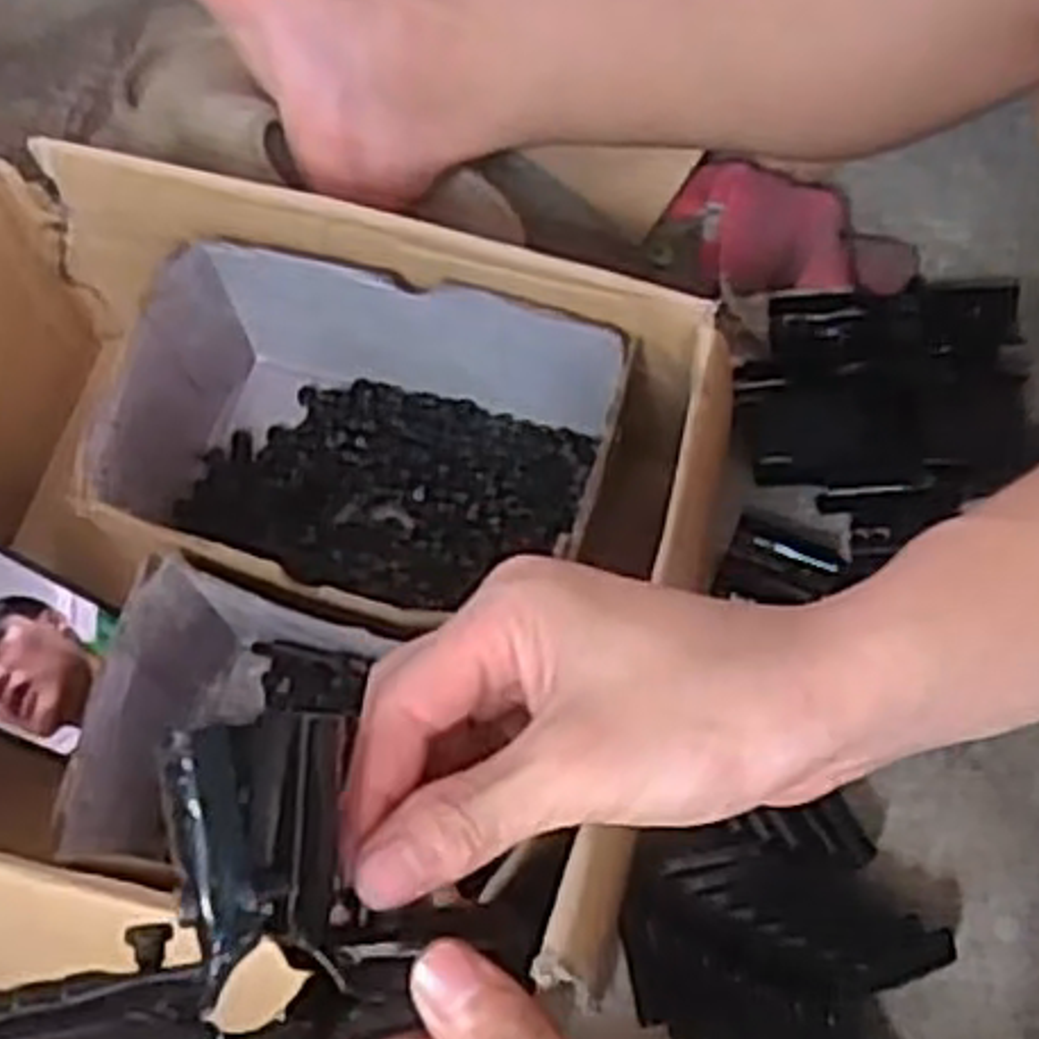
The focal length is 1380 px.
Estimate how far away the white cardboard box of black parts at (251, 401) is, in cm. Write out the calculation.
Opposite edges: (117, 362), (594, 503)
Actual size ≈ 22.5 cm
Apparent size = √((594 - 117)² + (503 - 362)²) = 497 px
Depth = focal length × actual size / apparent size = 1380 × 22.5 / 497 = 62.5 cm
